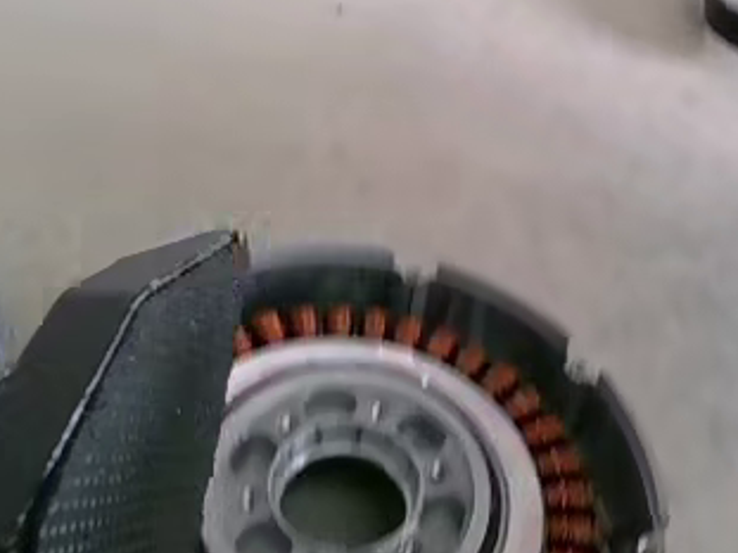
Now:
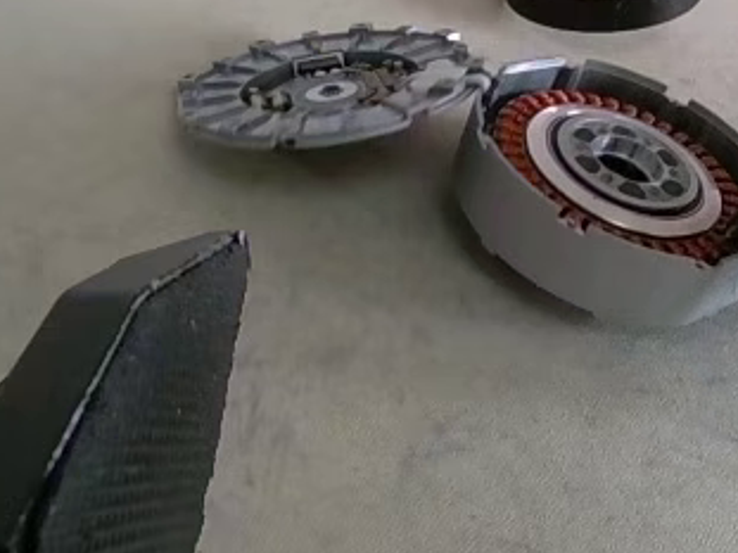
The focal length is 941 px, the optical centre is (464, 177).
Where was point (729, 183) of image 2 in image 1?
out of view
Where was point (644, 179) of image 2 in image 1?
out of view
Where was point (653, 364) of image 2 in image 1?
out of view
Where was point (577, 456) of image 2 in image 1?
out of view
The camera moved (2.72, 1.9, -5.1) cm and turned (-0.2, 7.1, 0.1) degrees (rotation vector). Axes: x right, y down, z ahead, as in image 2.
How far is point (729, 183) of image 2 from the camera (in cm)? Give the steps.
Match in image 1: out of view, so can't triangulate
Depth: about 27.0 cm
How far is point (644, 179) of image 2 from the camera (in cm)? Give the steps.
Match in image 1: out of view, so can't triangulate
Depth: about 26.4 cm
